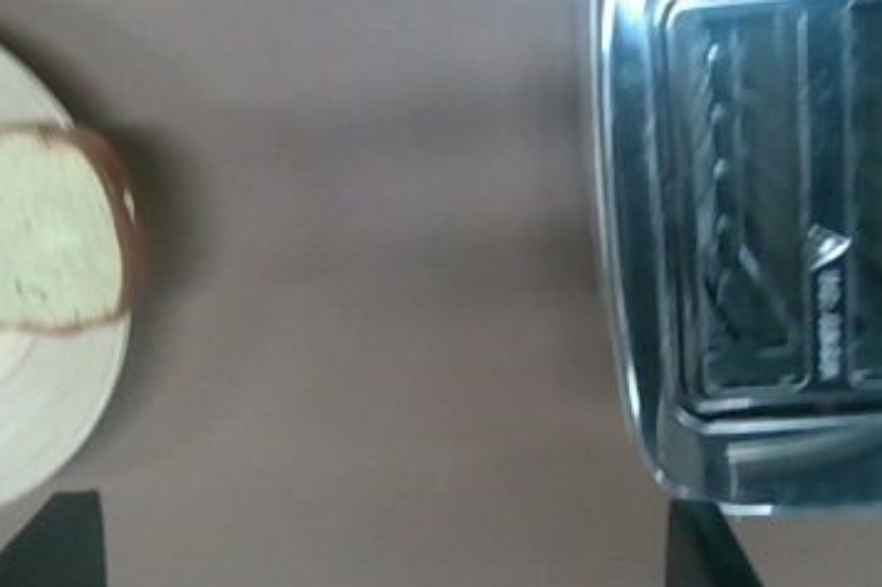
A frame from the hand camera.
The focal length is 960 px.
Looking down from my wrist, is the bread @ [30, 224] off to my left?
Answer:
Yes
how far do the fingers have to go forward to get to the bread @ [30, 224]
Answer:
About 37.0 cm
